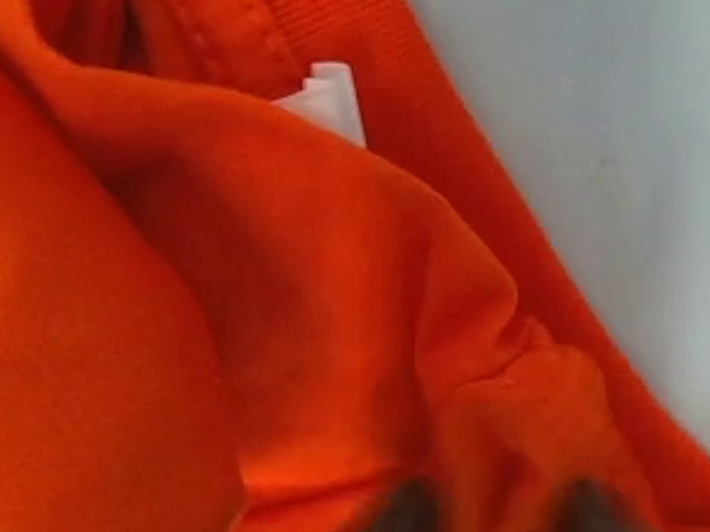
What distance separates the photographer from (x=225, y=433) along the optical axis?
0.123 metres

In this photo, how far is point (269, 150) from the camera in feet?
0.419

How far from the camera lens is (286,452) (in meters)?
0.141

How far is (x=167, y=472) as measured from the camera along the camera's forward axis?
0.379 feet

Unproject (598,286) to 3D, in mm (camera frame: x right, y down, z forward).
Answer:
(37, 3, 143)

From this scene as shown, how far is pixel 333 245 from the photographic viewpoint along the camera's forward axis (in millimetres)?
131

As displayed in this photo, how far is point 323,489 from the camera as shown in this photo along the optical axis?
0.476 feet

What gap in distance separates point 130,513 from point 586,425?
64mm

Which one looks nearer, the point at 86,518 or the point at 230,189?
the point at 86,518

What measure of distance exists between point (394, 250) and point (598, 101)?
0.117ft

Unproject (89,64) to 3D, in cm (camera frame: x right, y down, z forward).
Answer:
(-3.4, -2.6, 13.5)

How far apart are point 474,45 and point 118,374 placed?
0.065 meters

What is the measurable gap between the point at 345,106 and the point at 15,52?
0.040 meters

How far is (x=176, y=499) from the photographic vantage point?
115mm

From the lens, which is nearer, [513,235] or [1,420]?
[1,420]

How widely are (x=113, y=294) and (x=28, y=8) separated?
35 mm

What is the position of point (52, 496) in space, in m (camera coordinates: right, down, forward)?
(-0.033, 0.026, 0.109)

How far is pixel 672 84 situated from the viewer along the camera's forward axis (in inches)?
5.13

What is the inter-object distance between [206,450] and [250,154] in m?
0.038

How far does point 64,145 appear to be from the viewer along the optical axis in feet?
0.408

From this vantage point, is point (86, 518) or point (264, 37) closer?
point (86, 518)
